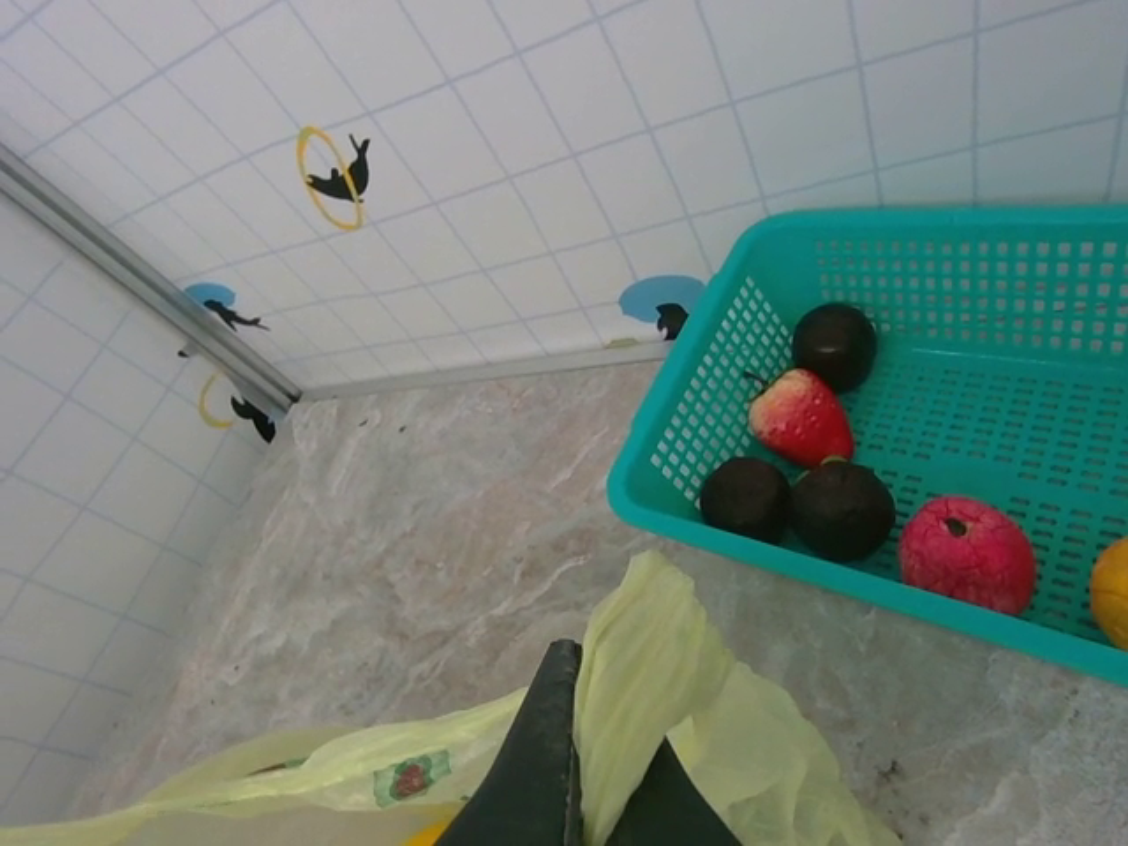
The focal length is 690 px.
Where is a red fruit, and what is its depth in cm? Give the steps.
Position in the image: (797, 418)
Edges: (778, 452), (834, 396)
Size in pixels = sqrt((834 - 778)^2 + (452 - 396)^2) = 79 px
True size ≈ 5.4 cm
Distance from the camera = focal length * true size / size in pixels = 690 * 5.4 / 79 = 47.2 cm
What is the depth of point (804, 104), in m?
0.447
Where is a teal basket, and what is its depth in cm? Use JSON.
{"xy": [993, 400], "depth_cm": 45.6}
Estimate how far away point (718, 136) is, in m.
0.482
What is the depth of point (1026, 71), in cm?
39.7
